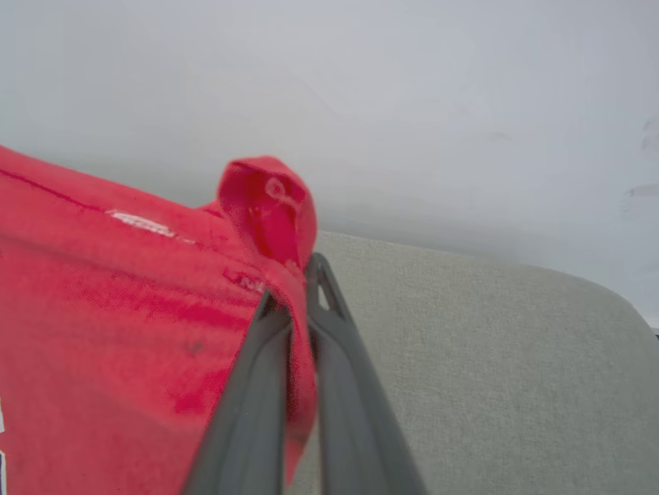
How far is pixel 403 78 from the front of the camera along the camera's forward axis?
0.419 metres

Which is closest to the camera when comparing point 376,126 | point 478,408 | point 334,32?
point 478,408

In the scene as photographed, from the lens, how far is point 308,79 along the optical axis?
43.3 centimetres

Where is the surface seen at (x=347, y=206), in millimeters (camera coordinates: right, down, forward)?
(29, -66, 585)

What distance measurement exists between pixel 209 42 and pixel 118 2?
0.369ft

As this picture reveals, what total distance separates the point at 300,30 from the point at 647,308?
2.416 ft

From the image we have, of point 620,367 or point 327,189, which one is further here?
point 327,189

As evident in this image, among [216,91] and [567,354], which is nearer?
[567,354]

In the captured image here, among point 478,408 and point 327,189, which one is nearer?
point 478,408

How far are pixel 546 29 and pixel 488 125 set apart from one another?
0.111 m

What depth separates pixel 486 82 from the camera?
0.412 meters

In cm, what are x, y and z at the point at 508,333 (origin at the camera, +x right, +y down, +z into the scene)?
(16.8, 8.1, 35.5)

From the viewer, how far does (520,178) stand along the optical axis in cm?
50.1

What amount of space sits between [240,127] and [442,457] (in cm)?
44.4

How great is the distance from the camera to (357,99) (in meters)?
0.445

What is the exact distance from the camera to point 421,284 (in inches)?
15.16

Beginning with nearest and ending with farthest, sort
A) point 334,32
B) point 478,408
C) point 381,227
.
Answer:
point 478,408 < point 334,32 < point 381,227

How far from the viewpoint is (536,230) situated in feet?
1.864

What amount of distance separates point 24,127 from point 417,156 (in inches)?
25.04

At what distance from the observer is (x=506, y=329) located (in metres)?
0.357

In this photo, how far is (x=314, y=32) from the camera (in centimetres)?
39.2

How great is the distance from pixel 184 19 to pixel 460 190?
420mm

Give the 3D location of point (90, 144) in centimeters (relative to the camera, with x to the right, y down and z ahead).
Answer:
(-39.4, -17.1, 55.7)
